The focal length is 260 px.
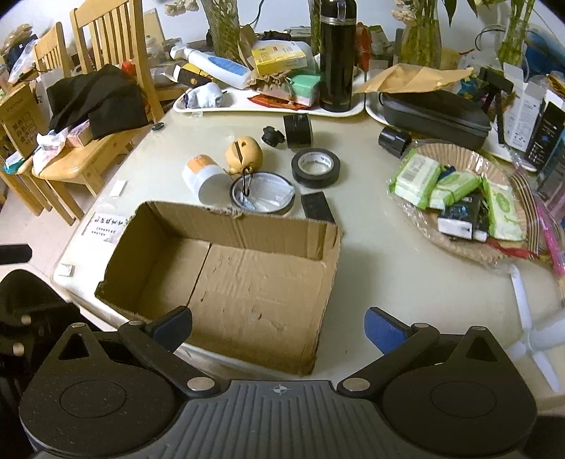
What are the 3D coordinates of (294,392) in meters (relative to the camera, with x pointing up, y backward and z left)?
(-0.033, -0.052, -0.003)

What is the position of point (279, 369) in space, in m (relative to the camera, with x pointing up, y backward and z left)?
(-0.122, -0.239, 0.000)

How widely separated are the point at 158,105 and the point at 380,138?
2.525ft

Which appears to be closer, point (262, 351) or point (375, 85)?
point (262, 351)

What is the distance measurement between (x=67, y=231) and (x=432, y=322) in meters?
1.42

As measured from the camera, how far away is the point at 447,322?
25.3 centimetres

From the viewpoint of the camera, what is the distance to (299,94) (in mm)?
456

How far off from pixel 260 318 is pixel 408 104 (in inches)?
15.61

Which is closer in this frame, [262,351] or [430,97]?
[262,351]

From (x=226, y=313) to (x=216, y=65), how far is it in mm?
553

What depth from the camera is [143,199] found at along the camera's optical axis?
39.8cm

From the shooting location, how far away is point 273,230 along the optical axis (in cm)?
27.8

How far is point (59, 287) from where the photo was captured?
0.32 metres

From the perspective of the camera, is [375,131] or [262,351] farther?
[375,131]

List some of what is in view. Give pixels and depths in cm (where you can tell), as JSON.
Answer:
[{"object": "short black cylinder", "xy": [298, 130], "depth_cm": 37.8}, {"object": "open brown cardboard box", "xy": [244, 279], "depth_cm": 30.2}, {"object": "orange band", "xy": [205, 161]}, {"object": "small flat black block", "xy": [317, 208], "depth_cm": 33.4}, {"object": "tan rounded figurine", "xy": [244, 155], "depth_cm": 36.6}, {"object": "clear lid", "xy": [263, 194]}]

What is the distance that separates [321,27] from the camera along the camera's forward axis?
0.34m

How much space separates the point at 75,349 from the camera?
0.06m

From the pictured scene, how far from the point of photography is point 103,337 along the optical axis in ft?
0.23
